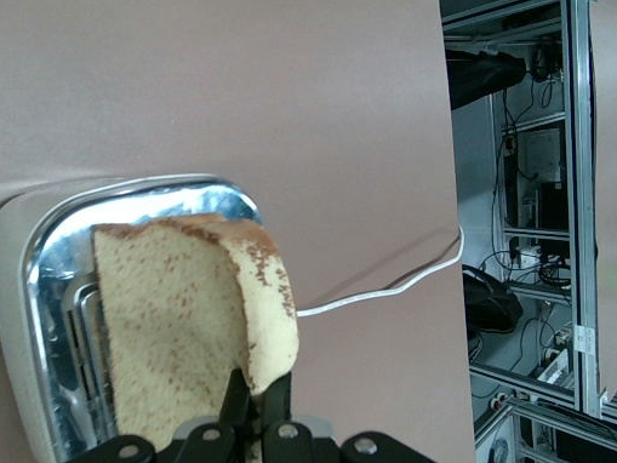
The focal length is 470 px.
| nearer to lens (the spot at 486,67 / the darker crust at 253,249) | The darker crust at 253,249 |
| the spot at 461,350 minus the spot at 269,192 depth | 29.9 cm |
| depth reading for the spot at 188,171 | 47.1 cm |
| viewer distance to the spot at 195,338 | 16.6 cm |
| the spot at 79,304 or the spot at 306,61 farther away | The spot at 306,61 |
